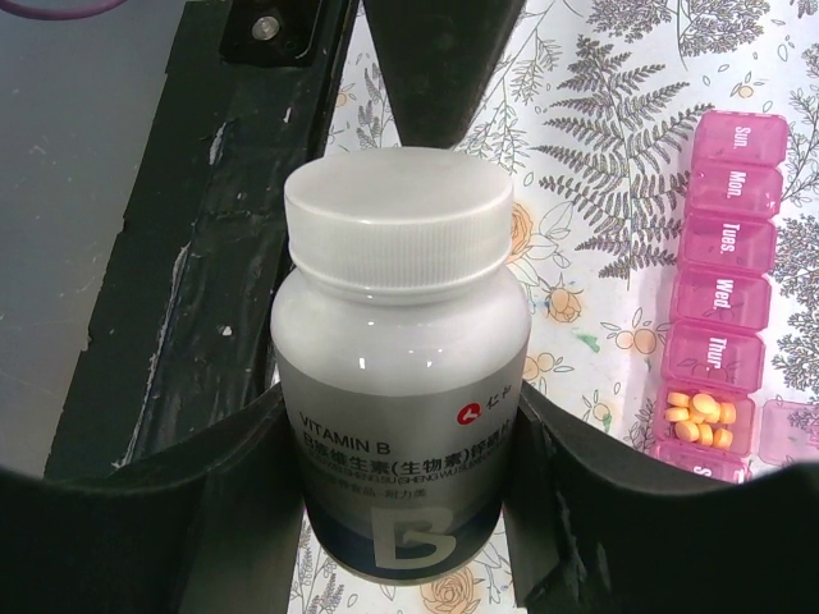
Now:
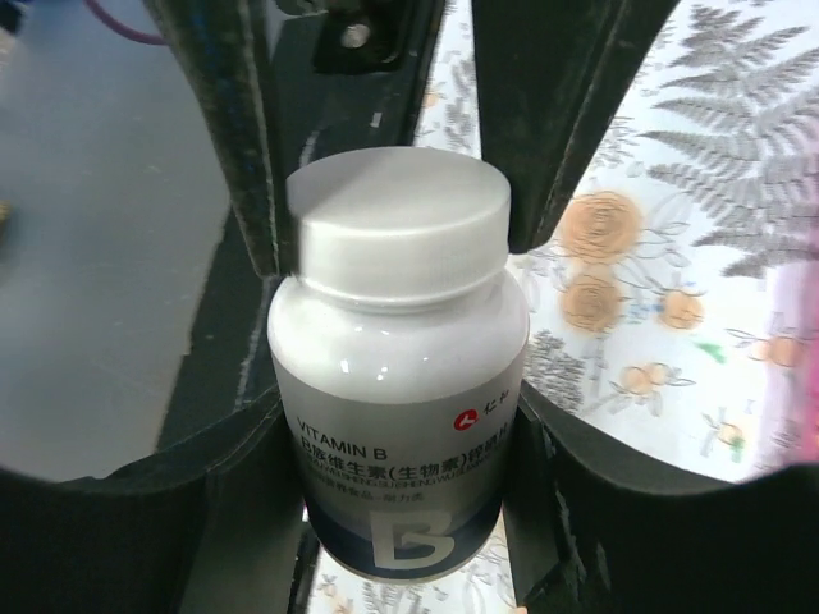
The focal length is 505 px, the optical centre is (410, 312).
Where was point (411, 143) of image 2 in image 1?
[325, 142]
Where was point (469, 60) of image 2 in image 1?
[377, 64]
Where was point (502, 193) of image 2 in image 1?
moved
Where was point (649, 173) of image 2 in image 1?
[539, 183]
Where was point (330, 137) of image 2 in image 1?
[239, 129]
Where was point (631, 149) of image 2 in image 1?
[524, 160]
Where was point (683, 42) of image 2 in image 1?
[568, 67]
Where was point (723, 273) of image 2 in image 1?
[598, 273]
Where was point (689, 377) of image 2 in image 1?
[569, 364]
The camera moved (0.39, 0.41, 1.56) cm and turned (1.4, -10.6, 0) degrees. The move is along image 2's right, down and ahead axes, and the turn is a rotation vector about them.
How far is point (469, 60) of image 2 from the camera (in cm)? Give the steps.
Same point in image 1: (377, 64)
Lens distortion: small
Without the rotation = (377, 64) rotated by (-1.4, 10.6, 0) degrees = (471, 78)
Disparity in y = 78 - 60 = 18 px
Pixels from centre = 78 - 312 = -234 px
Depth = (focal length * move down - pixels from centre * move ahead) / disparity = (505 * 0.41 - (-234) * 1.56) / 18 = (207.05 - (-365.04)) / 18 = 572.09 / 18 = 31.8 cm
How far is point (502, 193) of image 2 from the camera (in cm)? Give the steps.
Same point in image 1: it moved, so can't triangulate
Estimated depth: about 8.1 cm
